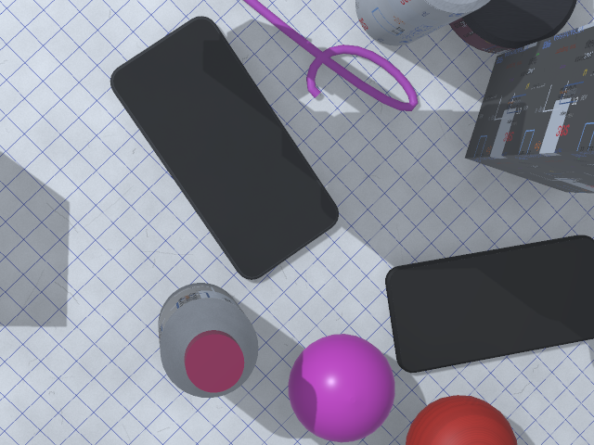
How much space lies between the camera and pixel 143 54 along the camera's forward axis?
1.960 feet

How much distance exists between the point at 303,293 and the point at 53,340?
0.528ft

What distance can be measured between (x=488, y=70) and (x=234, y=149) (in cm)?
17.9

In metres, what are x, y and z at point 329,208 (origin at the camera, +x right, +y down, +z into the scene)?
(0.021, -0.009, 0.620)

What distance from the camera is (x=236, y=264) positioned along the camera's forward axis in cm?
61.3

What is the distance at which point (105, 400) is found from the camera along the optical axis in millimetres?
612

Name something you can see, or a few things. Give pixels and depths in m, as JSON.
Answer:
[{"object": "ball", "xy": [342, 387], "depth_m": 0.568}, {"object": "phone", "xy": [225, 146], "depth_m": 0.608}, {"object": "bottle", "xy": [206, 341], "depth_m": 0.488}]

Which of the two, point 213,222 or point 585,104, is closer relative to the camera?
point 585,104

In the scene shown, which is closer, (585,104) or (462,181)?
(585,104)

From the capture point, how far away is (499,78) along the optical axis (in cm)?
62.0

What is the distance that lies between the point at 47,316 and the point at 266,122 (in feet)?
0.603

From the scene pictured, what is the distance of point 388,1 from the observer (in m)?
0.548

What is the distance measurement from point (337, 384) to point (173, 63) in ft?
0.727

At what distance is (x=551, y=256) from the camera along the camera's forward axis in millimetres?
645

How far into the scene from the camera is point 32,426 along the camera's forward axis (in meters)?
0.605

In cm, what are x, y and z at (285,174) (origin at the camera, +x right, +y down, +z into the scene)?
(-0.7, -3.0, 61.5)

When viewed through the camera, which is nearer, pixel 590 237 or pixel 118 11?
pixel 118 11

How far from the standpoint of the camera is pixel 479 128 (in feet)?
2.065
